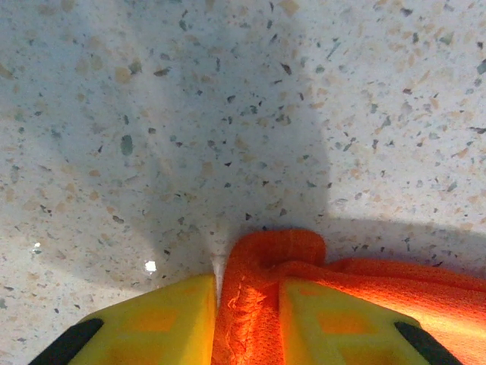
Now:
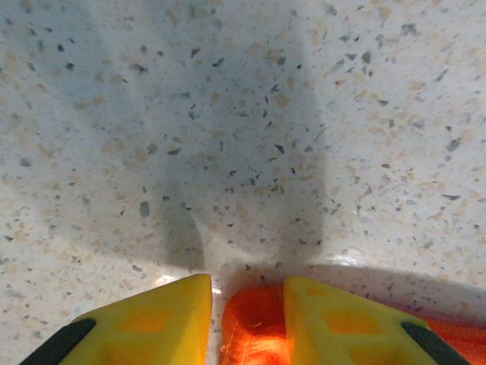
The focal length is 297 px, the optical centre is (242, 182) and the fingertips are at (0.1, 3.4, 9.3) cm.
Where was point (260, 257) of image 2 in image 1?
[262, 203]
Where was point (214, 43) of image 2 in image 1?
out of view
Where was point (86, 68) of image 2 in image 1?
out of view
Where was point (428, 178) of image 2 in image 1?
[455, 106]
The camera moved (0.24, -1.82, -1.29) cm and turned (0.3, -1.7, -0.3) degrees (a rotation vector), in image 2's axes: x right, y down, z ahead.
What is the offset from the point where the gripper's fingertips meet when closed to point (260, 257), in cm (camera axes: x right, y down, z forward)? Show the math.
Match in image 1: (262, 203)
Lens distortion: small
With the camera's turn undone = (262, 203) rotated by (-0.3, 1.7, 0.3) degrees = (271, 205)
Shift in y = 205 − 257 = -52 px
Pixels from centre = 205 − 182 = 23 px
Depth = (focal length × move down − pixels from centre × move ahead) ÷ shift = (297 × (-1.82) − 23 × (-1.29)) ÷ (-52) = (-540.54 − (-29.67)) ÷ (-52) = -510.87 ÷ (-52) = 9.8 cm
Right of the camera = (x − centre x) × depth ÷ focal length = (260 − 242) × 9.8 ÷ 297 = 0.6 cm
Down from the camera = (y − centre y) × depth ÷ focal length = (257 − 182) × 9.8 ÷ 297 = 2.5 cm
From the fingertips = (right, down, depth) − fingertips = (0.6, 2.5, 9.8) − (0.1, 3.4, 9.3) = (0.5, -0.9, 0.5) cm
Would closing now pinch that exact spot? maybe
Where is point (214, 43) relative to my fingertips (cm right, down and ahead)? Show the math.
Match in image 1: out of view, so can't triangulate
Depth by eye ≈ 7.8 cm
Right of the camera = (x − centre x) × depth ÷ focal length = (214 − 242) × 7.8 ÷ 297 = -0.7 cm
Down from the camera = (y − centre y) × depth ÷ focal length = (43 − 182) × 7.8 ÷ 297 = -3.7 cm
From the fingertips = (right, down, depth) − fingertips = (-0.7, -3.7, 7.8) − (0.1, 3.4, 9.3) = (-0.8, -7.1, -1.5) cm
Would closing now pinch that exact spot? no
